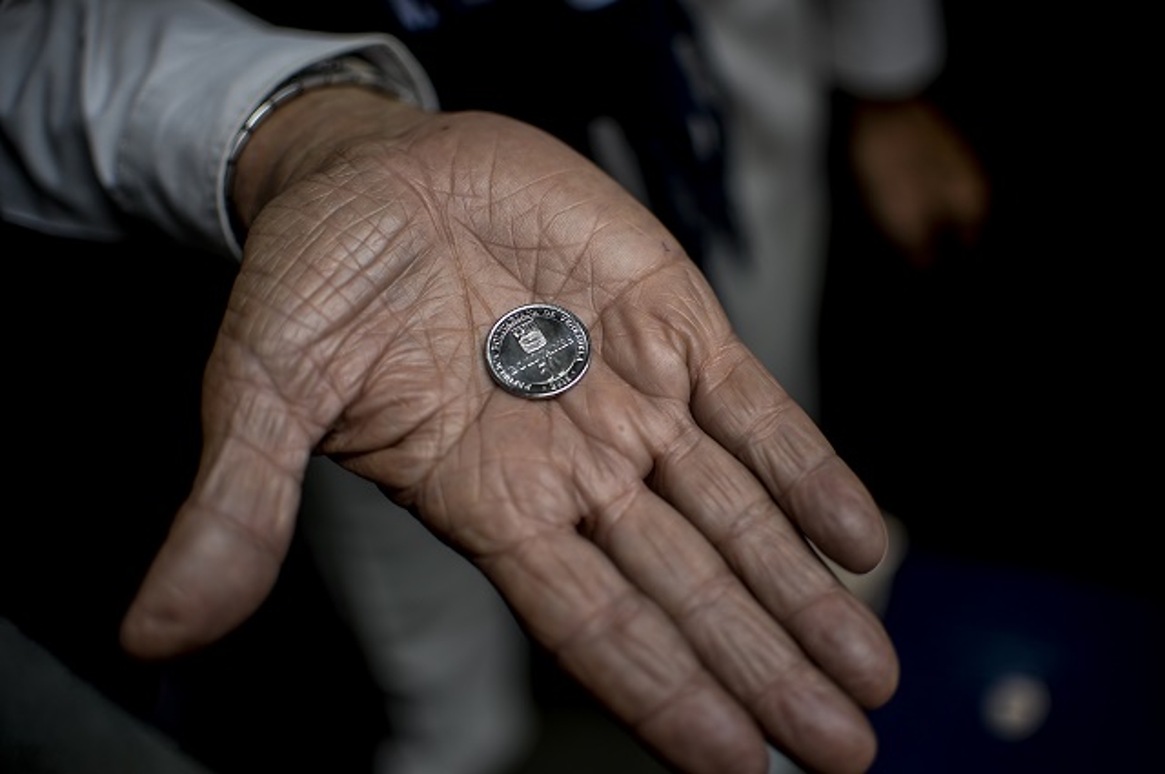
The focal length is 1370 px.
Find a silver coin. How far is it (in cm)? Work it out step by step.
Pixel: (537, 350)
Edge pixels: (486, 359), (588, 343)
Apparent size = √((588 - 486)² + (359 - 343)²) = 103 px
True size ≈ 2.4 cm
Distance from the camera = focal length · true size / apparent size = 1370 · 2.4 / 103 = 31.9 cm
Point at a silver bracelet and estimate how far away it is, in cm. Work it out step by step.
Pixel: (288, 93)
Edge pixels: (222, 181), (359, 57)
Apparent size = √((359 - 222)² + (181 - 57)²) = 185 px
True size ≈ 4.9 cm
Distance from the camera = focal length · true size / apparent size = 1370 · 4.9 / 185 = 36.3 cm
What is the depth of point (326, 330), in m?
0.30
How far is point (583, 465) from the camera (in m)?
0.30
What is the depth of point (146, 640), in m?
0.27
